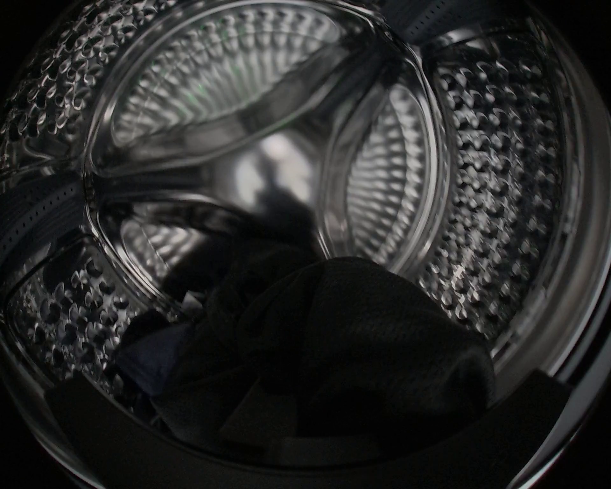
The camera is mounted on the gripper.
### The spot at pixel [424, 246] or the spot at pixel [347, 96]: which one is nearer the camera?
spot at pixel [347, 96]

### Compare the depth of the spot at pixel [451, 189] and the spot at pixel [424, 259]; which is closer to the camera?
spot at pixel [451, 189]

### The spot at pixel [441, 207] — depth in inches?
8.2

